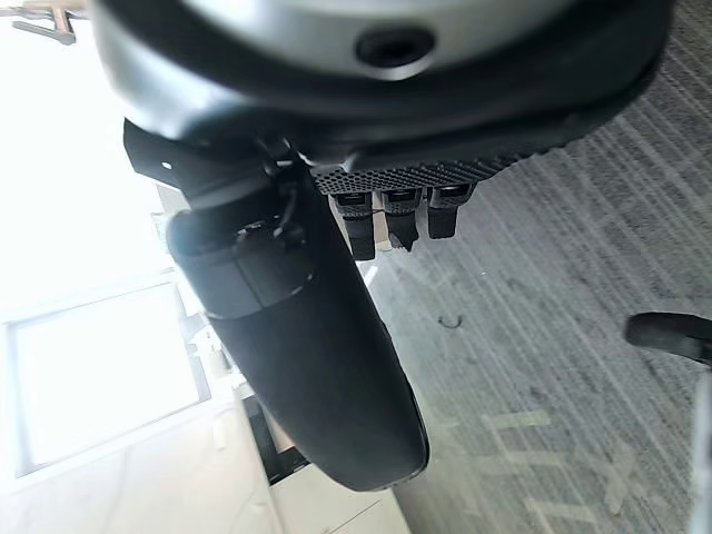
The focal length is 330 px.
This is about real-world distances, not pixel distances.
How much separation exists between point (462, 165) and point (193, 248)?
0.066m

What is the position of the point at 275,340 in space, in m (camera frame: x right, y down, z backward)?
(-0.017, 0.014, -0.073)

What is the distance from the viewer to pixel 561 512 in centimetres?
97.7

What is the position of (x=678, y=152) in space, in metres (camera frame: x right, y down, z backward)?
(0.512, -0.199, -0.532)

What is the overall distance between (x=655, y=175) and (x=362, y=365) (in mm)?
728

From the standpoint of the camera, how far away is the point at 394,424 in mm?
88

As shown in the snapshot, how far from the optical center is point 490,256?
94.8 cm

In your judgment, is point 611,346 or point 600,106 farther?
point 611,346

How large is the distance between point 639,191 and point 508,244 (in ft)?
1.002

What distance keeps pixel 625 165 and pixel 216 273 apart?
767 millimetres

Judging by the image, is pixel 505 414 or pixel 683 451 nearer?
pixel 683 451

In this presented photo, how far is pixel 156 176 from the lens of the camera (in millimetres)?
61

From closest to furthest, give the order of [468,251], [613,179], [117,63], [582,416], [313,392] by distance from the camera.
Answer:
[117,63] → [313,392] → [613,179] → [582,416] → [468,251]

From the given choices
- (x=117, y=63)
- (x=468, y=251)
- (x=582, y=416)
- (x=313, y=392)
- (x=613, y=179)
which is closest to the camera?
(x=117, y=63)

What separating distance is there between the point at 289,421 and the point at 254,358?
2.0 centimetres

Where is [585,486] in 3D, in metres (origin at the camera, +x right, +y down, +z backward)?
(0.599, 0.545, -0.876)

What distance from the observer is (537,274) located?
2.720ft

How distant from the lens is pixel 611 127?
23.85 inches

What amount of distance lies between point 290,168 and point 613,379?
0.918 m

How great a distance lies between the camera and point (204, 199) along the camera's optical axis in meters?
0.062

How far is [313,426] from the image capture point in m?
0.083

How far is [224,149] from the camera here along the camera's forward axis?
0.058 m

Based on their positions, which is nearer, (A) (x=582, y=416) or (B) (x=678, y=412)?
(B) (x=678, y=412)
